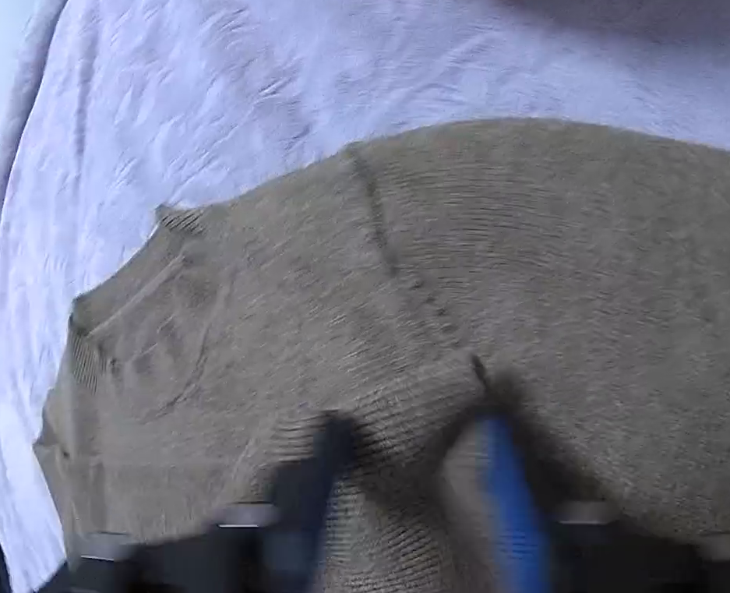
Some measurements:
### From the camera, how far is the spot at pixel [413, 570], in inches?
4.9

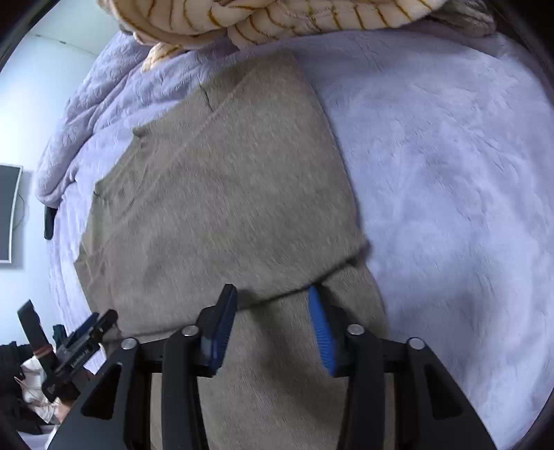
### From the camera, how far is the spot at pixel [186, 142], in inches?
7.0

